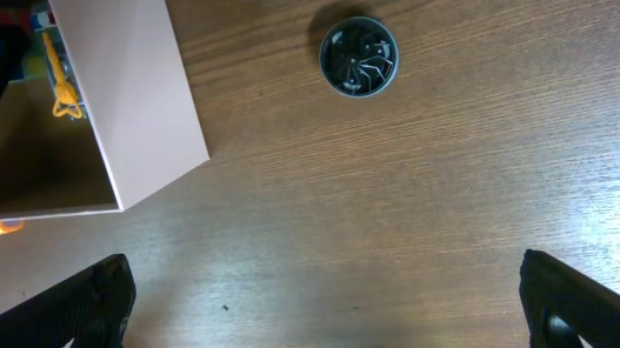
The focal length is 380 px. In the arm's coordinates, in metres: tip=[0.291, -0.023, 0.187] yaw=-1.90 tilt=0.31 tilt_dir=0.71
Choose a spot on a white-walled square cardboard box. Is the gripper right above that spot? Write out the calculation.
White-walled square cardboard box: at (59, 167)
Going straight down, the gripper lands at: (392, 112)
Error right in the picture ≈ -0.324 m
Error up in the picture ≈ -0.076 m
Picture right, in the arm's axes = (cos(yaw), sin(yaw)) = (cos(-1.90), sin(-1.90)) = (-0.323, -0.946)
Picture up, in the arm's axes = (-sin(yaw), cos(yaw)) = (0.946, -0.323)
Move = error right × picture right + error up × picture up = -0.324 × (-0.323, -0.946) + (-0.076) × (0.946, -0.323) = (0.033, 0.331) m
New position = tip + move = (0.291, -0.023) + (0.033, 0.331) = (0.324, 0.308) m
Distance to move = √(0.033² + 0.331²) = 0.333 m
Lined up (within 0.02 m)? 0.333 ≥ 0.02, so no
